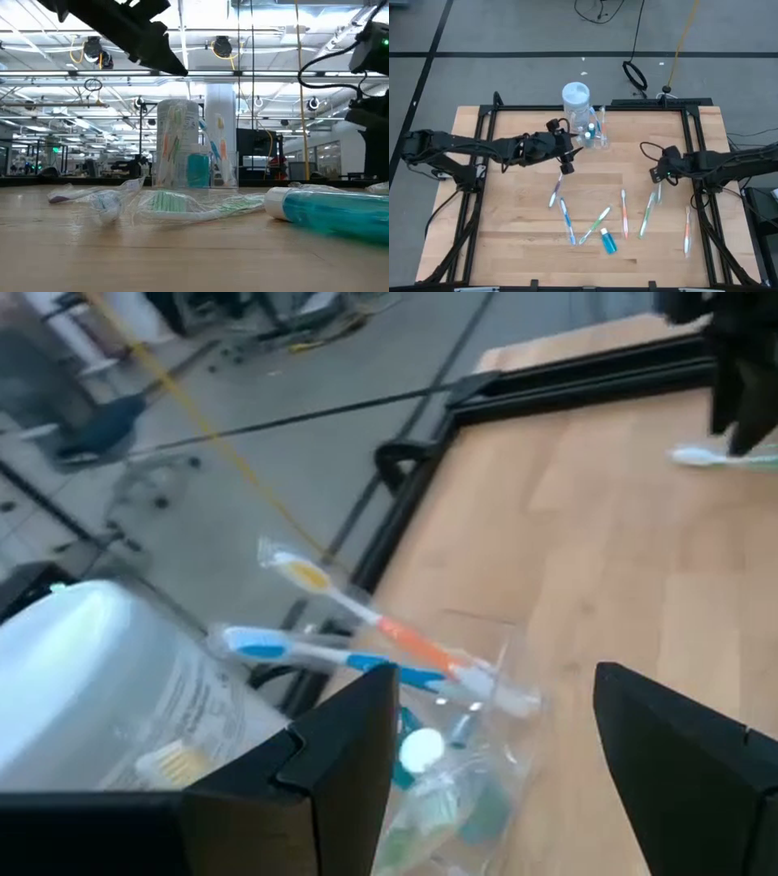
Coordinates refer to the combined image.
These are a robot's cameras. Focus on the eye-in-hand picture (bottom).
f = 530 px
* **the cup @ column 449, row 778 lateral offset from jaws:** left 0.3 inches
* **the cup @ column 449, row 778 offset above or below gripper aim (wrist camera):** down 2.2 inches
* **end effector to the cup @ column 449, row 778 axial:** 1.5 inches
